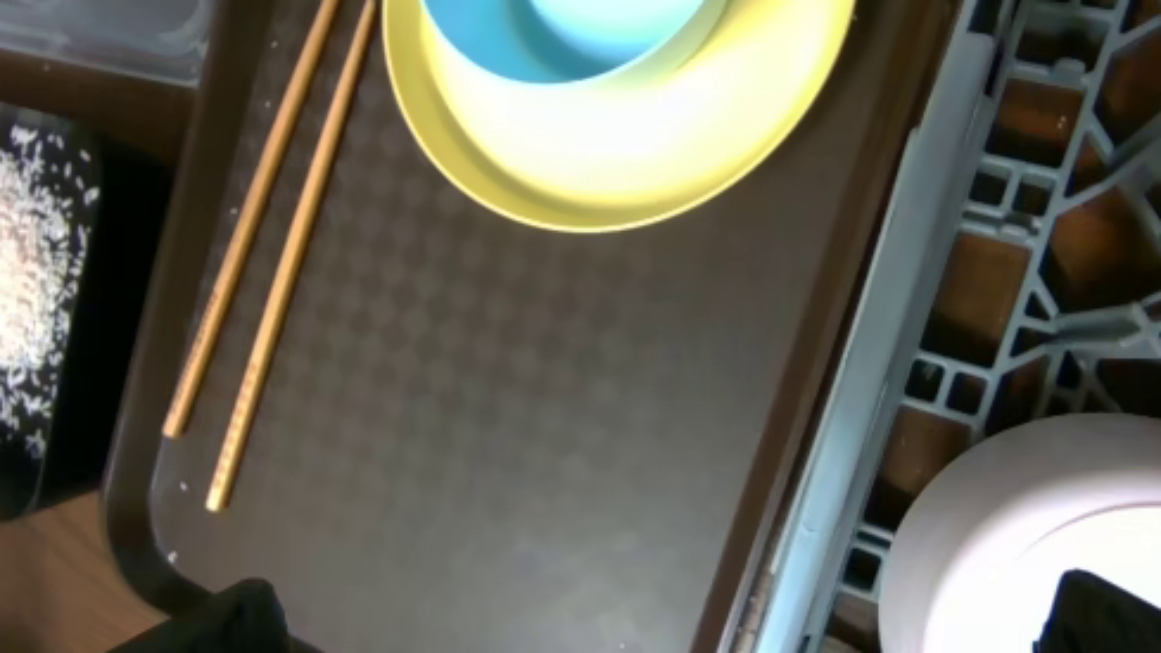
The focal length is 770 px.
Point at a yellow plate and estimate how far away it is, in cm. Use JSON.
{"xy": [587, 160], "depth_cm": 30.3}
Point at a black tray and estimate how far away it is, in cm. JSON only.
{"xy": [540, 402], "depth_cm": 31.1}
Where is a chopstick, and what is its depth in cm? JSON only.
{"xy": [238, 250], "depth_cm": 34.9}
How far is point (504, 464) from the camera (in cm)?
31.6
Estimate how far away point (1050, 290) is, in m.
0.245
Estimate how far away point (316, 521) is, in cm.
34.2
